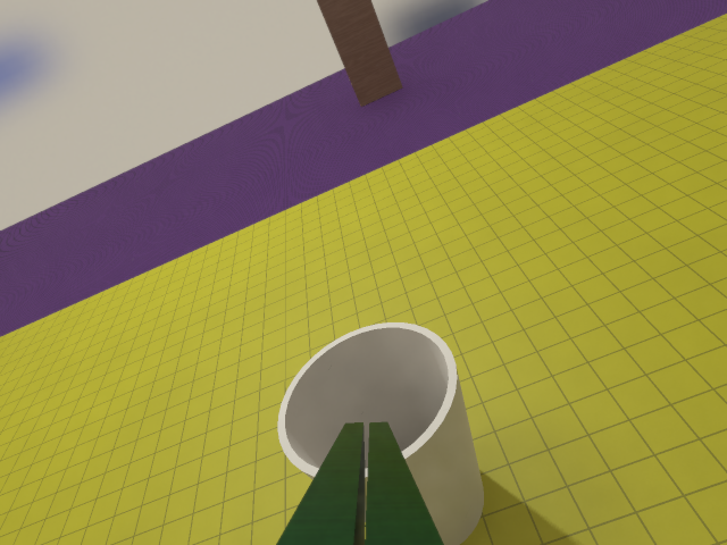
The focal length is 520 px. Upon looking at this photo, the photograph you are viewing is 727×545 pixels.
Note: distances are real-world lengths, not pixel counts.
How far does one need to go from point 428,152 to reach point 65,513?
40.7 centimetres

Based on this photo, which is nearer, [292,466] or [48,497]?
[292,466]

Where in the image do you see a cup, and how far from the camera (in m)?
(401, 396), 0.228 m

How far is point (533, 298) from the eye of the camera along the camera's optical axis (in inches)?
11.76

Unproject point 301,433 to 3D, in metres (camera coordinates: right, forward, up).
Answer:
(-0.024, 0.199, -0.061)

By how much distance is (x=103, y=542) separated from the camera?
0.930ft

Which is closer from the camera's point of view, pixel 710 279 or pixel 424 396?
pixel 424 396

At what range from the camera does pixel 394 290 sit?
35.7cm

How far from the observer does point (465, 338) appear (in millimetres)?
295

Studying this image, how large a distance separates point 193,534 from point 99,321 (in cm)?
30.6

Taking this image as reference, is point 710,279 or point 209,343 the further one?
point 209,343

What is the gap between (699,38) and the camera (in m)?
0.47

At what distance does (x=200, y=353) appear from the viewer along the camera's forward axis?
391 millimetres

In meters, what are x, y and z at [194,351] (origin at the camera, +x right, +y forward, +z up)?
(-0.128, 0.396, -0.060)

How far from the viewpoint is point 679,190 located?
12.64 inches

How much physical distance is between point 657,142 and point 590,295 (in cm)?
16.1

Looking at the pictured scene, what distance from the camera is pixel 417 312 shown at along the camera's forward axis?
32.9 cm

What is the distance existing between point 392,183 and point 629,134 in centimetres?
19.9
